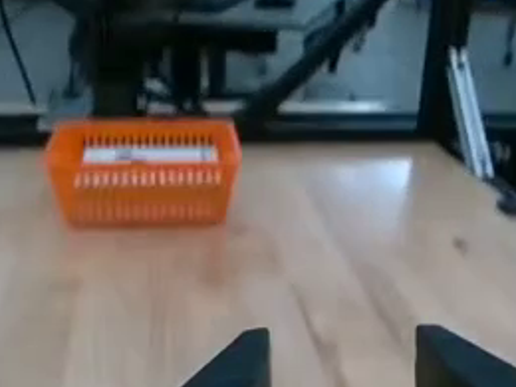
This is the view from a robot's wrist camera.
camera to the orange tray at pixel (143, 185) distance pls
49.8 cm.
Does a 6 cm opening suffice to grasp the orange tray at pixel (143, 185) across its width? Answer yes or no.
No.
